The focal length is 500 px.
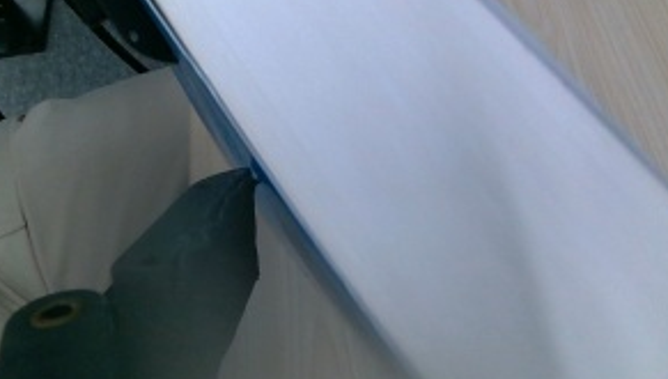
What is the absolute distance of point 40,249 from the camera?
38.5 cm

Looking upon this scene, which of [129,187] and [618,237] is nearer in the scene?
[618,237]

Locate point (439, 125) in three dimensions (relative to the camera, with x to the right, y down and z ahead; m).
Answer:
(0.016, -0.010, 0.074)

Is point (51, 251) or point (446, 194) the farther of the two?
point (51, 251)

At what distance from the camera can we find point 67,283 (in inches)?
15.39

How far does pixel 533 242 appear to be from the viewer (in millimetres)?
69

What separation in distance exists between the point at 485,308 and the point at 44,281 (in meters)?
0.395

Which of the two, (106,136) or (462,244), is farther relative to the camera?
(106,136)

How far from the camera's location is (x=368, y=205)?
2.91 inches

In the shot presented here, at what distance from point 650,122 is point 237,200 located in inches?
12.21

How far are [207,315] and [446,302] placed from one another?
0.036 m

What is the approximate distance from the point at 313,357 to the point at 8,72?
128.2 cm

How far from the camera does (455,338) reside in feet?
0.223

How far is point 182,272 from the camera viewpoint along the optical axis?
2.78 inches

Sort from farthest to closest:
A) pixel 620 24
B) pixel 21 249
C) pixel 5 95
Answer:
pixel 5 95 → pixel 21 249 → pixel 620 24

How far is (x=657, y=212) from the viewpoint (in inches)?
2.64

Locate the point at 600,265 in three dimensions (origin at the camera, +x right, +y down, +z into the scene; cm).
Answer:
(3.7, 1.1, 6.7)

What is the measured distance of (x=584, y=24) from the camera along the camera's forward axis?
0.337 m

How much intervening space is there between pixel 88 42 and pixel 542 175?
54.30 inches

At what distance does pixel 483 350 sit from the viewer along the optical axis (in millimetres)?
67

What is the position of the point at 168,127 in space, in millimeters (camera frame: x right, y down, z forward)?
(-130, -50, 408)

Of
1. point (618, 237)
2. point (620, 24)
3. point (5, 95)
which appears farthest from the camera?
point (5, 95)

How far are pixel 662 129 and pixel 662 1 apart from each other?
4.32 inches
